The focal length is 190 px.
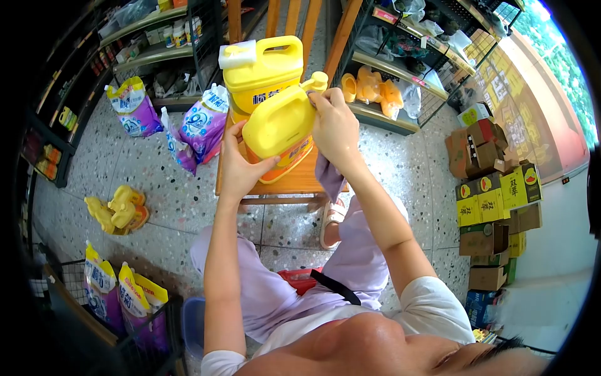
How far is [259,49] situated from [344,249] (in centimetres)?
58.5

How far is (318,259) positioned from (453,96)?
2.06 meters

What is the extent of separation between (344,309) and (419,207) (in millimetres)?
1055

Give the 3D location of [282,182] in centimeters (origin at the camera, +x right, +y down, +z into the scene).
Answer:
(-6.9, -2.1, 49.9)

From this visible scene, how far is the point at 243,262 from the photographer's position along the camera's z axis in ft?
1.28

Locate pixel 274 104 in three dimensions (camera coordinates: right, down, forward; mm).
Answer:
(-52, -127, 261)

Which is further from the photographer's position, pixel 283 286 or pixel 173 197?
pixel 173 197

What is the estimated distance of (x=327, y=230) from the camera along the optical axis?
2.828 ft

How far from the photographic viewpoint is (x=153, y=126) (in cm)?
80.2

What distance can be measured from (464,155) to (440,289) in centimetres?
141.7

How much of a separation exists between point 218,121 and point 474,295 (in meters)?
2.21

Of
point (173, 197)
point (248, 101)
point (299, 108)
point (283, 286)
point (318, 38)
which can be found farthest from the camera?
point (318, 38)

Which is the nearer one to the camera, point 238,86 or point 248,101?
point 238,86

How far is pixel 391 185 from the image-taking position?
3.550 feet

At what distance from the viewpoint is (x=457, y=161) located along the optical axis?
118.5 cm

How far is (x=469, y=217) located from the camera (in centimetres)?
106.2

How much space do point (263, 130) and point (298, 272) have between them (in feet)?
2.39

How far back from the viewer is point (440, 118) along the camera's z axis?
146.8 centimetres

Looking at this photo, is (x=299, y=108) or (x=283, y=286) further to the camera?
(x=283, y=286)

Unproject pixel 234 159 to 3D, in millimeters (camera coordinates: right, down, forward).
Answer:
(-124, -52, 301)

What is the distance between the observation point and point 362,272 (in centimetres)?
49.3

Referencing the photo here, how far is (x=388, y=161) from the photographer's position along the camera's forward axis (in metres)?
1.11

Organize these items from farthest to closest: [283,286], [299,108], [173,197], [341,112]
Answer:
[173,197] → [283,286] → [299,108] → [341,112]
